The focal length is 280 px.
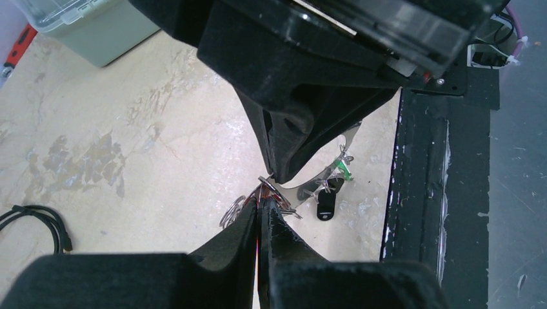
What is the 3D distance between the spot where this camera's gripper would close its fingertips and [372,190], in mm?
249

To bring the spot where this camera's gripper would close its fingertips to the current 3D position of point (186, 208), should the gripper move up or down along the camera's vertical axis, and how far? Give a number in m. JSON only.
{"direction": "down", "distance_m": 0.047}

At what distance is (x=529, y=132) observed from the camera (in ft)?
1.148

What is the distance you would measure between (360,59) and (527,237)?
0.382 metres

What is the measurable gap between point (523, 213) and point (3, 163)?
75.5 cm

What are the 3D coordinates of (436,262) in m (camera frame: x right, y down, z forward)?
(0.182, 0.122, 0.316)

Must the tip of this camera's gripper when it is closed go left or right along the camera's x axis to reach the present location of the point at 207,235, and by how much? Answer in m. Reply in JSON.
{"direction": "left", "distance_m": 0.086}

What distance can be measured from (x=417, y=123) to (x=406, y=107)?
28 mm

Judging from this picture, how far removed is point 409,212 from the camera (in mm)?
341

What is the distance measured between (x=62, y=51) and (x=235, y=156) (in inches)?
16.69

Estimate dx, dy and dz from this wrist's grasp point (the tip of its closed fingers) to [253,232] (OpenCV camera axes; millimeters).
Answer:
(-2, 7, -34)

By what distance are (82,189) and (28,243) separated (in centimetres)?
10.3

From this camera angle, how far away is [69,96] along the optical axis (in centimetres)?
48.5

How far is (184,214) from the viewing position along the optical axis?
1.252ft

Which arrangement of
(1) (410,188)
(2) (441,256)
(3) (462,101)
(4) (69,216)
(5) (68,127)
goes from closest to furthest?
(2) (441,256) < (1) (410,188) < (3) (462,101) < (4) (69,216) < (5) (68,127)

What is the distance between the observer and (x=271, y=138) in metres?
0.114

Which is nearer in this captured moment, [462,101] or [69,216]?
[462,101]

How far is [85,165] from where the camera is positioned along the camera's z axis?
0.431 m

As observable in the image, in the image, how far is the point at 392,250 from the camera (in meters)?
0.330

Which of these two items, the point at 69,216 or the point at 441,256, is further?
the point at 69,216

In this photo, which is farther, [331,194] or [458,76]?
[458,76]

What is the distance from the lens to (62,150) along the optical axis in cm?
44.7

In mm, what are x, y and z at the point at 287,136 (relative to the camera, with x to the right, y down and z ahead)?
(3, -7, 99)

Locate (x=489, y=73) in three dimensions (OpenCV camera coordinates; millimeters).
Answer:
(297, -117, 384)

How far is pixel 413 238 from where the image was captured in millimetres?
330

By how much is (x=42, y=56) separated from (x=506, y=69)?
0.791 meters

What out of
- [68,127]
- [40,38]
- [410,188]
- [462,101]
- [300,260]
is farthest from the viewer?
[40,38]
